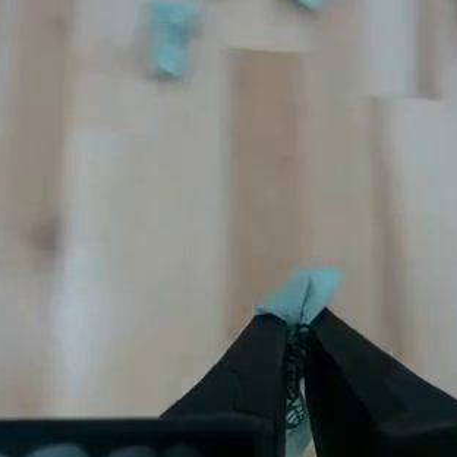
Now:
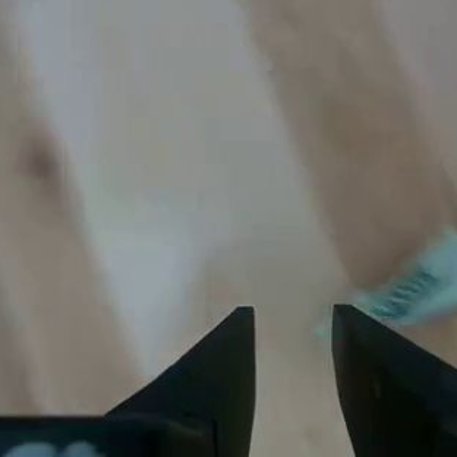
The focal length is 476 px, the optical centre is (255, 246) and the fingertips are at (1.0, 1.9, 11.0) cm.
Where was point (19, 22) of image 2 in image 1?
[78, 139]
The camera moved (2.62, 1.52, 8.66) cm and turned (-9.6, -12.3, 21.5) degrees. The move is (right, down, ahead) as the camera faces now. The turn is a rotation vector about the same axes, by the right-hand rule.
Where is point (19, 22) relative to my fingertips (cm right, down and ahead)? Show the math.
Match in image 1: (78, 139)
Lens distortion: small
Corrected for the turn = (78, 139) rotated by (9.6, 12.3, -21.5) degrees = (140, 116)
Shift in x = 140 - 19 = 121 px
Pixels from centre = 140 - 255 = -115 px
Depth = (focal length · move right - pixels from centre · move ahead) / shift = (476 · 2.62 - (-115) · 8.66) / 121 = (1247.12 - (-995.9)) / 121 = 2243.02 / 121 = 18.5 cm
Right of the camera = (x - centre x) · depth / focal length = (19 - 255) · 18.5 / 476 = -9.2 cm
Down from the camera = (y - centre y) · depth / focal length = (22 - 246) · 18.5 / 476 = -8.7 cm
From the fingertips = (right, down, depth) - fingertips = (-9.2, -8.7, 18.5) - (1.0, 1.9, 11.0) = (-10.2, -10.6, 7.5) cm
Is that point where the fingertips would close? no
